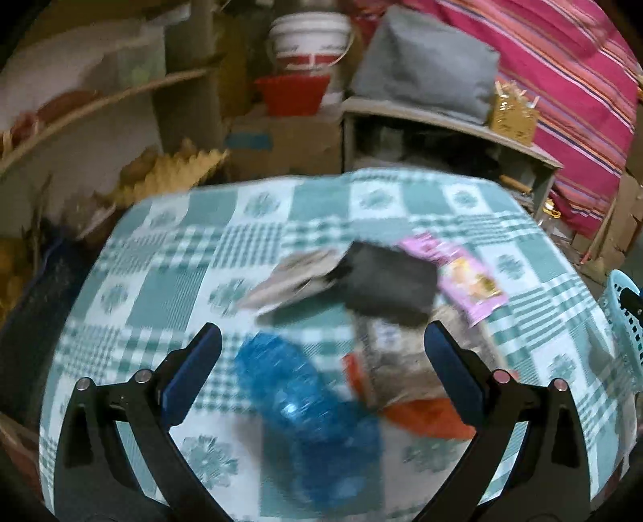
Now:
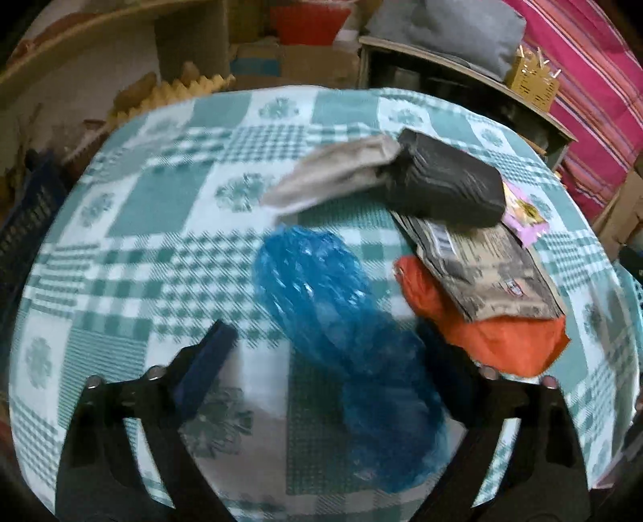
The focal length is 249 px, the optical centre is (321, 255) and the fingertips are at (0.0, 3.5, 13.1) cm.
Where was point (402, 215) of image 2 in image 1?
[357, 311]
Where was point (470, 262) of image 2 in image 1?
[411, 350]
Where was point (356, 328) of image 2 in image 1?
[302, 411]
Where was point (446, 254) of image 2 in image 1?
[386, 347]
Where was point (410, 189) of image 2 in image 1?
[355, 293]
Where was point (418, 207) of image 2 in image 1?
[367, 307]
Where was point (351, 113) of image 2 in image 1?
[325, 203]
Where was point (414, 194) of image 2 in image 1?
[359, 297]
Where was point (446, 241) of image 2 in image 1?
[391, 334]
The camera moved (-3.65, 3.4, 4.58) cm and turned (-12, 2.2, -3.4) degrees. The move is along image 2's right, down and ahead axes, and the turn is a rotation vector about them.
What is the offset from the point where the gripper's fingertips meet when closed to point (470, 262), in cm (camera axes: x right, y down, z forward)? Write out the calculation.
In image 1: (411, 350)
Lens distortion: too large to triangulate
Estimated depth ≈ 14.0 cm
Right of the camera ≈ 9.6 cm
Down from the camera ≈ 0.4 cm
From the fingertips = (right, down, depth) - fingertips = (9.6, 0.4, 14.0) - (0.0, 3.5, 13.1) = (9.6, -3.1, 0.9) cm
Would the fingertips close on that exact spot? no
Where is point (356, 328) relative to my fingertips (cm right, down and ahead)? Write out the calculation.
In image 1: (302, 411)
Lens distortion: too large to triangulate
Estimated depth ≈ 9.5 cm
Right of the camera = (x - centre x) × depth / focal length = (356 - 321) × 9.5 / 249 = 1.3 cm
Down from the camera = (y - centre y) × depth / focal length = (328 - 255) × 9.5 / 249 = 2.8 cm
From the fingertips = (right, down, depth) - fingertips = (1.3, 2.8, 9.5) - (0.0, 3.5, 13.1) = (1.3, -0.7, -3.6) cm
Would the fingertips close on that exact spot? maybe
